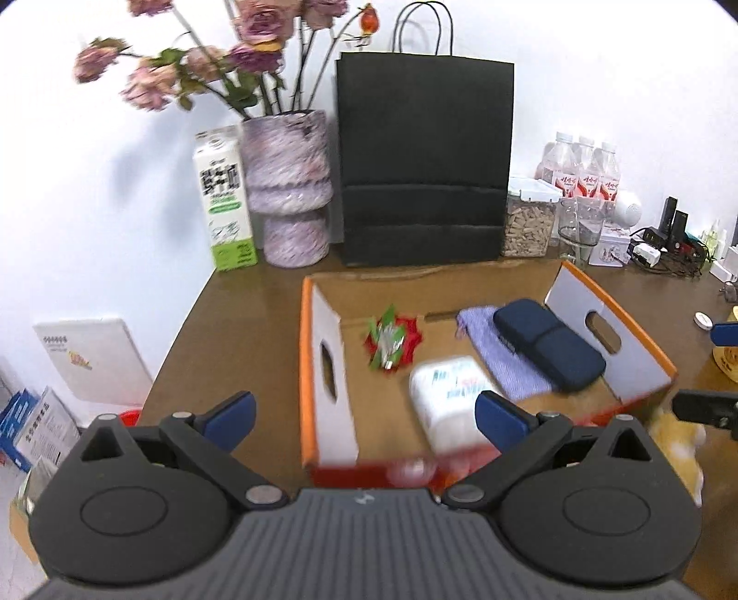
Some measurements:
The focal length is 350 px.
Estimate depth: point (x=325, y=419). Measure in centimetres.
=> 23.6 cm
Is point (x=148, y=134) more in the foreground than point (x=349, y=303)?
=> nope
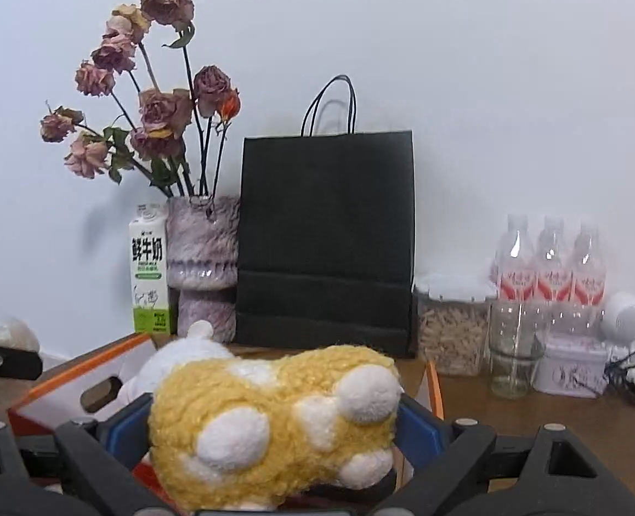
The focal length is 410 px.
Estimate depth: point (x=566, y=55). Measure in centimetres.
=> 52.4 cm
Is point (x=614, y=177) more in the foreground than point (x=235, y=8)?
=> yep
